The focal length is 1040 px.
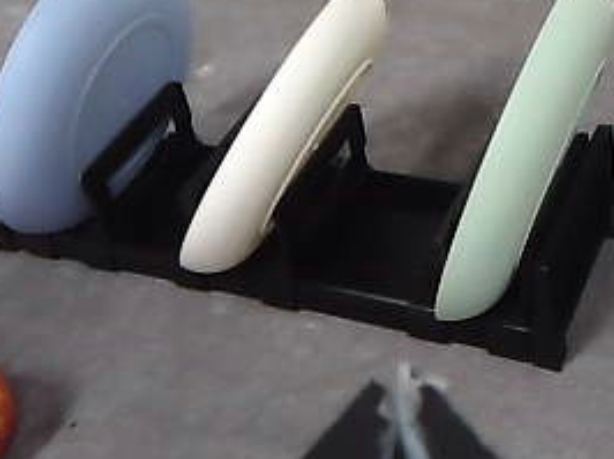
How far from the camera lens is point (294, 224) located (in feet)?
1.98

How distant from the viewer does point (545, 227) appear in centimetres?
51.3

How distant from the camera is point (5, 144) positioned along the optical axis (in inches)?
22.90

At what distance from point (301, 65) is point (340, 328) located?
0.17 metres

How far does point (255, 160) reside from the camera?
1.670ft

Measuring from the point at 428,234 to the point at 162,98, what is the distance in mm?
196

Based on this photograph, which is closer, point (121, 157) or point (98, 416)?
point (98, 416)

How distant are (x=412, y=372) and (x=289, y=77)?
0.17 m

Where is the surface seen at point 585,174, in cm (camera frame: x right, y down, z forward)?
(14.7, -2.9, 53.7)

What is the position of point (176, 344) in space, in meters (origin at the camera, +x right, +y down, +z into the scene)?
(-0.076, 0.068, 0.624)

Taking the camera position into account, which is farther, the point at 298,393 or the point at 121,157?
the point at 121,157

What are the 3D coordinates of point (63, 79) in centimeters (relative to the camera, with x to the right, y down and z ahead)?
(-13.1, -8.2, 57.9)

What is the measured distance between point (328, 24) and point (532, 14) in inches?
12.71

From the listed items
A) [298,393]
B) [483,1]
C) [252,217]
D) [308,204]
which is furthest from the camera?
[483,1]

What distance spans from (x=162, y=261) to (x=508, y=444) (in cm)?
25.2

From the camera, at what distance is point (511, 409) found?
0.53 m

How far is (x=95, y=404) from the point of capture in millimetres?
604

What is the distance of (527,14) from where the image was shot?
0.79 m

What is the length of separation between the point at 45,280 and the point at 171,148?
0.391 feet

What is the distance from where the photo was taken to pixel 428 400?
0.11 metres

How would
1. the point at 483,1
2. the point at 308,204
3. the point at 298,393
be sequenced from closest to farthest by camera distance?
1. the point at 298,393
2. the point at 308,204
3. the point at 483,1

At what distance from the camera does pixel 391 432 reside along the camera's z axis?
0.351 ft
